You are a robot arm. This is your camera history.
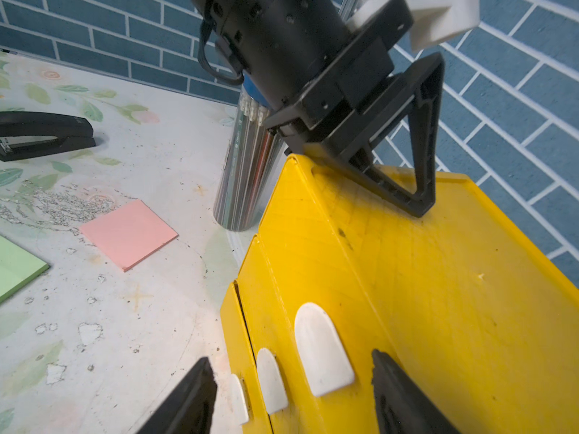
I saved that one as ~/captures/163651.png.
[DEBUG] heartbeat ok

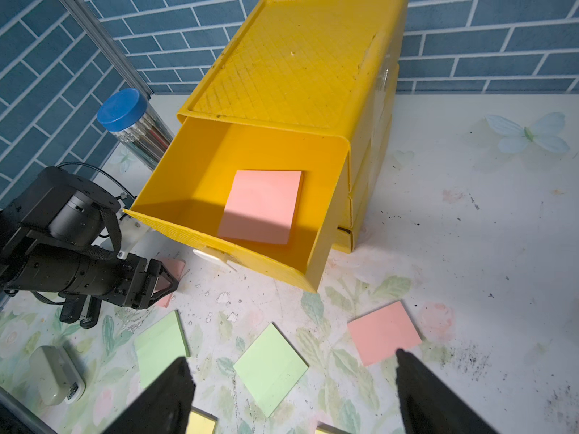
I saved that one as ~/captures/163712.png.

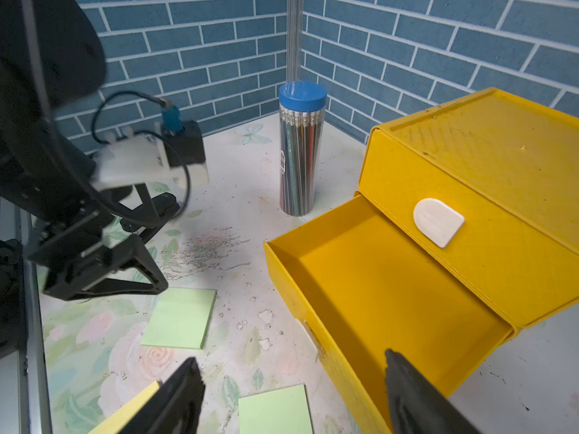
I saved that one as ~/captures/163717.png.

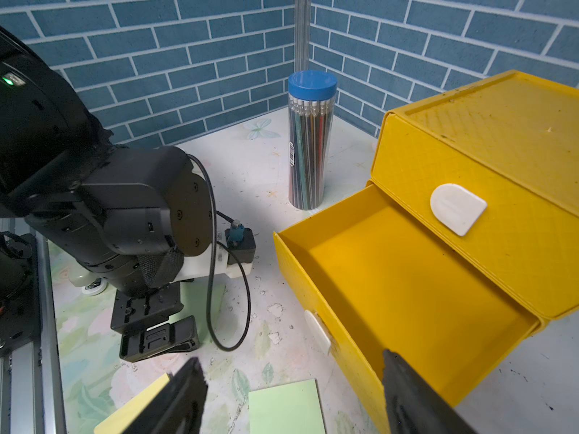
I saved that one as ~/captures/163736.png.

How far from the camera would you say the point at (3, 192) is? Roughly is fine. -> 5 in
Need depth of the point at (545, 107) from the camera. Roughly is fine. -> 10 in
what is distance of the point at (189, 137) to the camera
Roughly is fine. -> 27 in
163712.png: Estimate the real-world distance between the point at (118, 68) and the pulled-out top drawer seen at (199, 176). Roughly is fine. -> 26 in
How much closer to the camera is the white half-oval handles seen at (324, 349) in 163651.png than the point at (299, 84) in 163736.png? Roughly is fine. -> 8 in
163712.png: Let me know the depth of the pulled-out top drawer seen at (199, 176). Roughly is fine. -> 12 in
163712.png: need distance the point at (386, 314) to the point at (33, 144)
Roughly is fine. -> 32 in
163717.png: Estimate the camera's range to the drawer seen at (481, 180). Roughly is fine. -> 8 in
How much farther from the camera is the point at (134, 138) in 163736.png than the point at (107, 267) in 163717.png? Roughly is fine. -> 17 in
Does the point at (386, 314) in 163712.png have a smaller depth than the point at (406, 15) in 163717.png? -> Yes
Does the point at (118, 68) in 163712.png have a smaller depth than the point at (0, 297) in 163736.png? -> No
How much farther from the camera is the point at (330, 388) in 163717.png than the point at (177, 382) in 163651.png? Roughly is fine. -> 2 in
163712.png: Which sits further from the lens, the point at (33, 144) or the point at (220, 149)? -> The point at (33, 144)
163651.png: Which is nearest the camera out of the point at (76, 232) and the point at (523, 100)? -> The point at (76, 232)
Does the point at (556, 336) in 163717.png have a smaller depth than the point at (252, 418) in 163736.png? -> No
